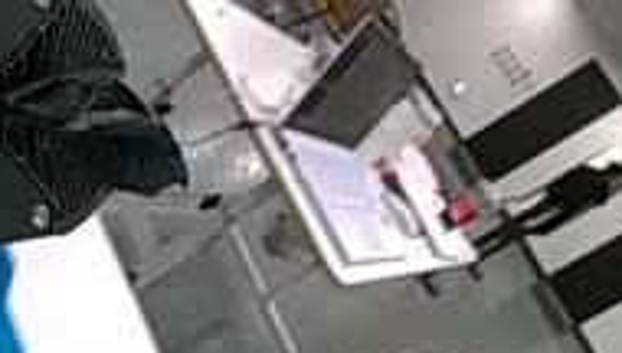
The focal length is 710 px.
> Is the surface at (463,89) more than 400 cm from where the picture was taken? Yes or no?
Yes
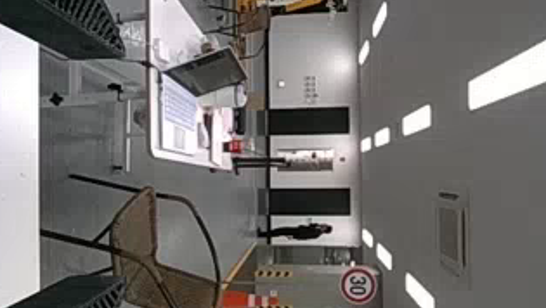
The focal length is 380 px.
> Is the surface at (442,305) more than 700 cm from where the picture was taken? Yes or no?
No
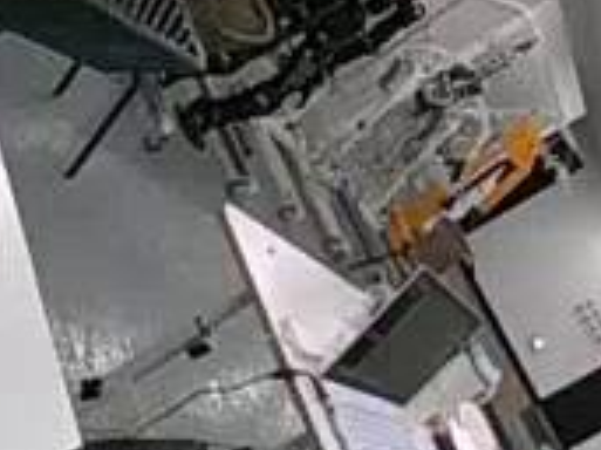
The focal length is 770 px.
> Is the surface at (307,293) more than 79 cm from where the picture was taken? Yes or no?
Yes
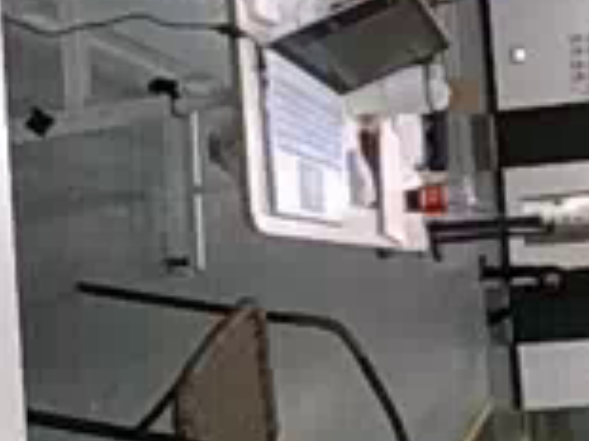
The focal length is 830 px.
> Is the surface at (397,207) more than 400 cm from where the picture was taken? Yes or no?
No
